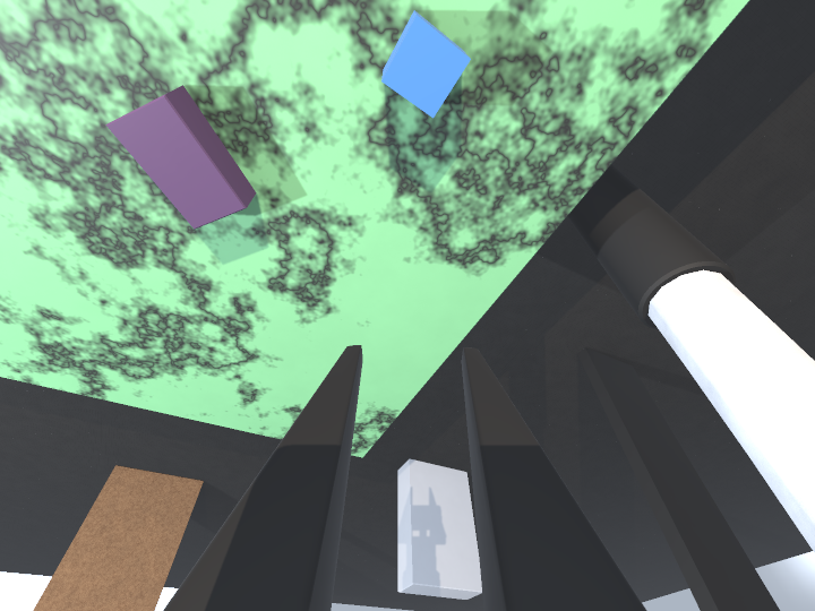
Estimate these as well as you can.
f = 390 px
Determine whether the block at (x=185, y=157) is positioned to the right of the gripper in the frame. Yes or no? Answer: No
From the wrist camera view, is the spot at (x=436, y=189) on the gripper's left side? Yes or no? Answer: No
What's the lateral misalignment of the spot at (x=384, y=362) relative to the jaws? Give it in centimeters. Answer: Roughly 3.5 centimeters left for the spot at (x=384, y=362).
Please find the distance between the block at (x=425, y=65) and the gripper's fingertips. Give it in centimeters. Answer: About 19.1 centimeters.
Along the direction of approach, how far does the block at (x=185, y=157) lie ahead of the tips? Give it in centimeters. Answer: Approx. 18.4 centimeters.
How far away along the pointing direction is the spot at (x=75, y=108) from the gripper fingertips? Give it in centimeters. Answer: Approx. 20.9 centimeters.
